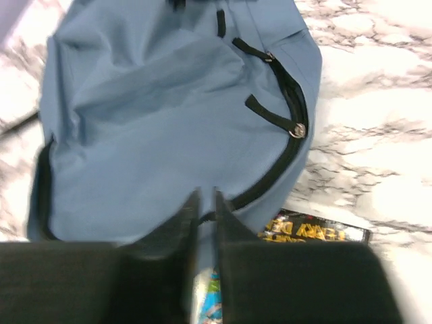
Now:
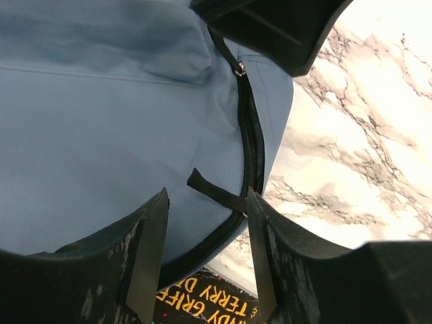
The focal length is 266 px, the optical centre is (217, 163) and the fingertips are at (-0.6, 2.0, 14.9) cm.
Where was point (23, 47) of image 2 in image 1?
[133, 112]
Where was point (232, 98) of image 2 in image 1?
[271, 79]
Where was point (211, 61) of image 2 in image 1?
[243, 61]
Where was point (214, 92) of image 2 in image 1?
[256, 82]
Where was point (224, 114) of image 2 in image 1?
[268, 93]
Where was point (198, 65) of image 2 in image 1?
[235, 69]
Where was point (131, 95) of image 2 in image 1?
[200, 111]
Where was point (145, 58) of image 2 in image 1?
[200, 83]
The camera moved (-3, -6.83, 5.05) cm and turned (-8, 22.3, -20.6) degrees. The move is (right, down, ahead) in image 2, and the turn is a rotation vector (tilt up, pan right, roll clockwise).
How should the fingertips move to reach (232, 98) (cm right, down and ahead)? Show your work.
Same point in image 1: (271, 79)
Lens distortion: small
With the camera's turn undone = (271, 79) rotated by (8, -22.3, 20.6) degrees = (202, 46)
Shift in y = 46 - 98 = -52 px
Pixels from centre = 46 - 163 = -117 px
Depth = (focal length * move down - pixels from centre * move ahead) / shift = (266 * (-6.83) - (-117) * 5.05) / (-52) = (-1816.78 - (-590.85)) / (-52) = -1225.93 / (-52) = 23.6 cm
Right of the camera = (x - centre x) * depth / focal length = (232 - 217) * 23.6 / 266 = 1.3 cm
Down from the camera = (y - centre y) * depth / focal length = (98 - 163) * 23.6 / 266 = -5.8 cm
Offset = (right, down, depth) - fingertips = (1.3, -5.8, 23.6) - (-0.6, 2.0, 14.9) = (1.9, -7.8, 8.7) cm
Between the fingers? no
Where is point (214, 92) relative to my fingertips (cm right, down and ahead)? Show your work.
Same point in image 1: (256, 82)
Lens distortion: small
With the camera's turn undone = (256, 82) rotated by (8, -22.3, 20.6) degrees = (187, 41)
Shift in y = 41 - 92 = -51 px
Pixels from centre = 41 - 163 = -122 px
Depth = (focal length * move down - pixels from centre * move ahead) / shift = (266 * (-6.83) - (-122) * 5.05) / (-51) = (-1816.78 - (-616.1)) / (-51) = -1200.68 / (-51) = 23.5 cm
Right of the camera = (x - centre x) * depth / focal length = (214 - 217) * 23.5 / 266 = -0.3 cm
Down from the camera = (y - centre y) * depth / focal length = (92 - 163) * 23.5 / 266 = -6.3 cm
Offset = (right, down, depth) - fingertips = (-0.3, -6.3, 23.5) - (-0.6, 2.0, 14.9) = (0.3, -8.3, 8.6) cm
Between the fingers? no
